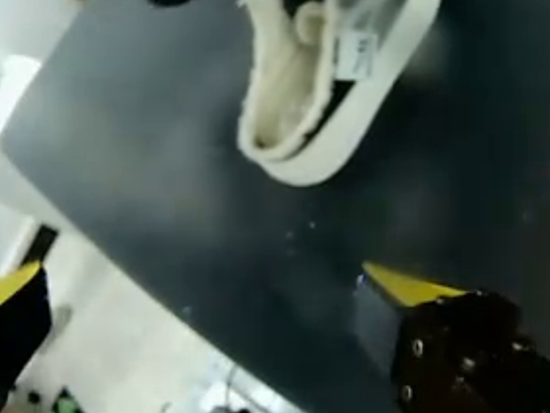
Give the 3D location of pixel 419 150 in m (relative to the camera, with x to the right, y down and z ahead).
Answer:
(0.099, -0.034, 0.271)

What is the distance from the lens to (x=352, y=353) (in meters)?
0.245

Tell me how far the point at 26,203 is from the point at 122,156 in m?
1.026

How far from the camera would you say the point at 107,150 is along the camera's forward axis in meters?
0.448

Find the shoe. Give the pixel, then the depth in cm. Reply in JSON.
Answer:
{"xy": [342, 46], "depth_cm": 25.0}

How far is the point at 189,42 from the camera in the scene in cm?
44.4

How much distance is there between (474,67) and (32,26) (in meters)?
1.563

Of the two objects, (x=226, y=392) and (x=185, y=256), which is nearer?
(x=185, y=256)

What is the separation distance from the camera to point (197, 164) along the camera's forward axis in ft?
1.209

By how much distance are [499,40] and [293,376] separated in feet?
0.898

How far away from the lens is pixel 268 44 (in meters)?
0.287

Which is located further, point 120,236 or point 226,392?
point 226,392

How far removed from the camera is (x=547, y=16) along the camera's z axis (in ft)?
0.800

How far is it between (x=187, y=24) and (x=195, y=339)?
3.212 feet

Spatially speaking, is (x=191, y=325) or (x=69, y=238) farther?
(x=69, y=238)

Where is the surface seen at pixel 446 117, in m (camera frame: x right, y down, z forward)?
(0.121, -0.056, 0.267)

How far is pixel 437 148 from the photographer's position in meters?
0.264

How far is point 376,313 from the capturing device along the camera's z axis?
10.4 centimetres
